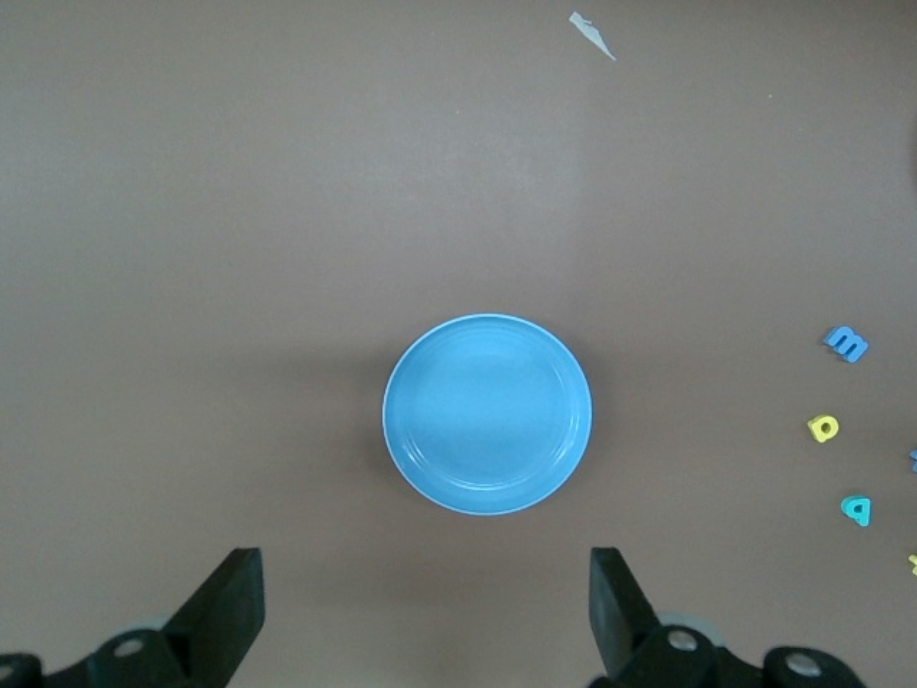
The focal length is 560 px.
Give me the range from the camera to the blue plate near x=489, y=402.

53.7 cm, roughly.

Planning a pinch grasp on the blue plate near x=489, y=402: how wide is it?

Roughly 19.5 cm.

